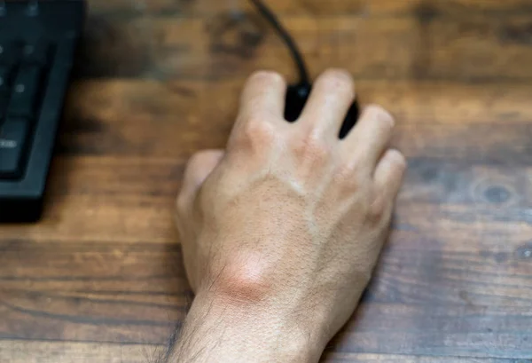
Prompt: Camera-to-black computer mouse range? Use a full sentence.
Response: The range from the camera to the black computer mouse is 52.5 centimetres.

